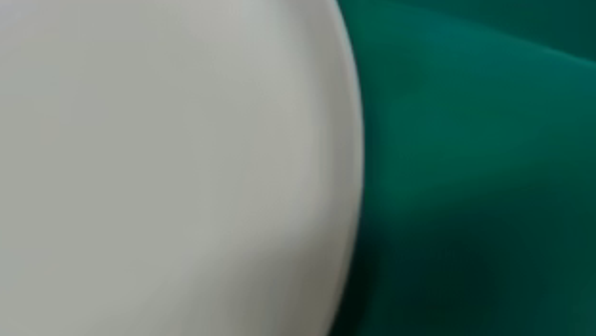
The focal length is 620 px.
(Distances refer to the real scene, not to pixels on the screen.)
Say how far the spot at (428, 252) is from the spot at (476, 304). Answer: My estimate is 1.3 centimetres.
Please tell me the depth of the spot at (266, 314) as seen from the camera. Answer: Maybe 13.0 centimetres.
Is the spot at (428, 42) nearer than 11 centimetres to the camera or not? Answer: Nope.
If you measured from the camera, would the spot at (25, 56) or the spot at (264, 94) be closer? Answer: The spot at (264, 94), I think.
